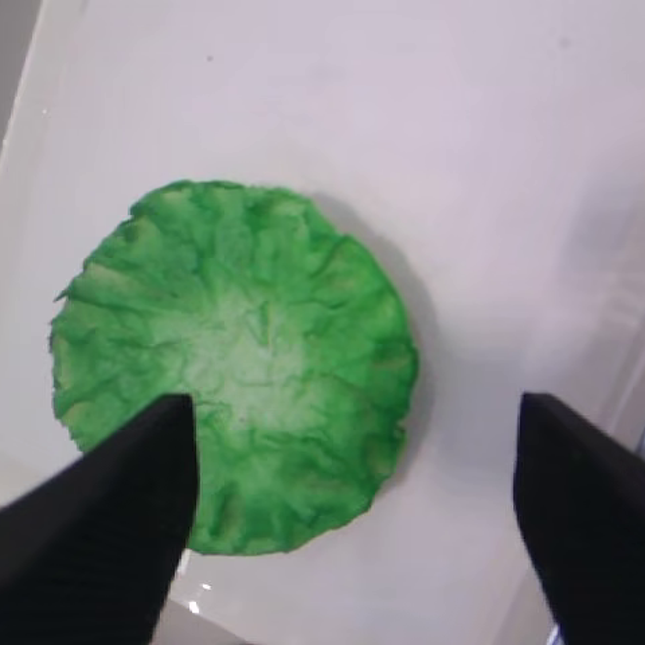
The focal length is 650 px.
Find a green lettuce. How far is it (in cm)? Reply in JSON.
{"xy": [226, 296], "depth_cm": 21.0}
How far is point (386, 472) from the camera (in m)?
0.201
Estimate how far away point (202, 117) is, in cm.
22.6
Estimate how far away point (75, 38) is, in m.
0.236
